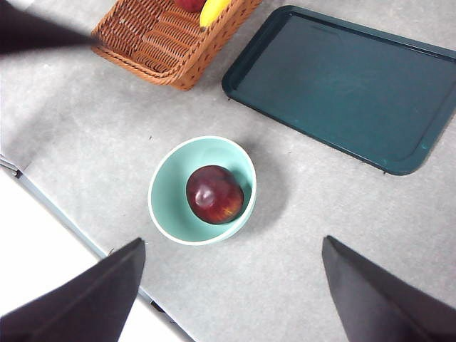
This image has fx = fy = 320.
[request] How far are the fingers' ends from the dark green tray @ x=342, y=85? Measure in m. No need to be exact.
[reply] Approx. 0.33 meters.
